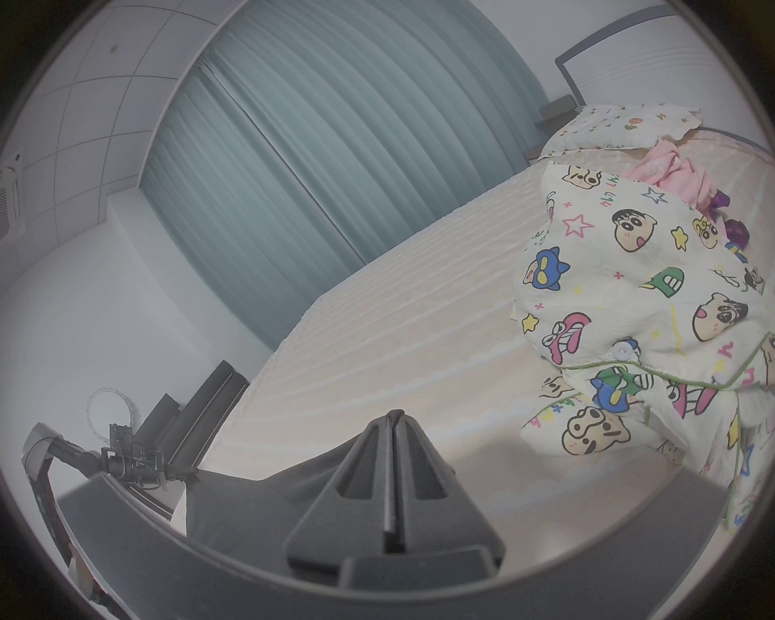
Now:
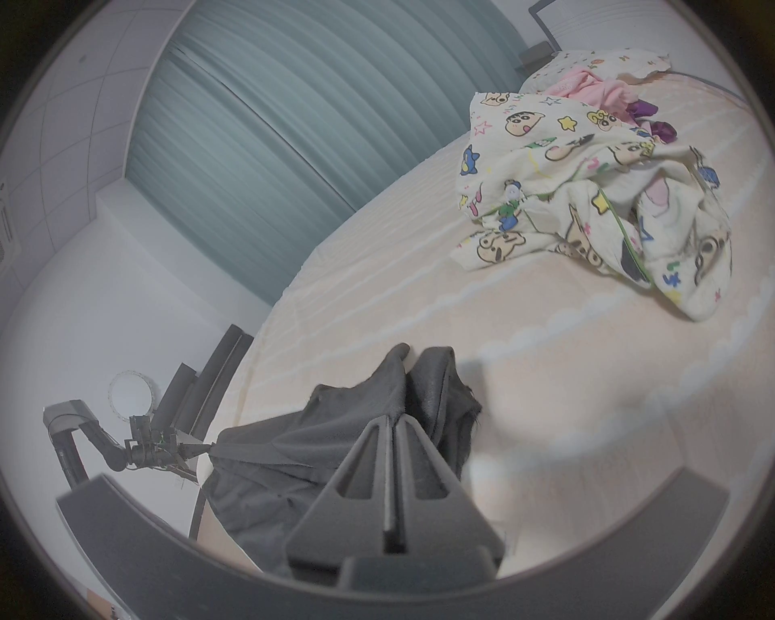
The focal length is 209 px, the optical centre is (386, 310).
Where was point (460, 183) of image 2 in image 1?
[528, 296]
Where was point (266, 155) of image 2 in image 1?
[279, 194]
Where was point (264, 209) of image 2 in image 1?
[271, 249]
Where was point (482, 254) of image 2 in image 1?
[569, 445]
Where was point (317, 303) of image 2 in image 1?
[313, 394]
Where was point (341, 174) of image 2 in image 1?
[353, 224]
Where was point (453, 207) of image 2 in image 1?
[503, 313]
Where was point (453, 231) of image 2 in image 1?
[507, 359]
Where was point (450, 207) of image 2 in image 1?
[495, 308]
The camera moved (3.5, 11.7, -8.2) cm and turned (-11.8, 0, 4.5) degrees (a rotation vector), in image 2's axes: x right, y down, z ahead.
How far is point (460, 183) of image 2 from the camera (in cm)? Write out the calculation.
In image 1: (528, 296)
Lens distortion: too large to triangulate
Estimated depth ≈ 26.0 cm
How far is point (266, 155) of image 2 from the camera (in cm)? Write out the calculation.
In image 1: (279, 194)
Lens distortion: too large to triangulate
Estimated depth ≈ 122.5 cm
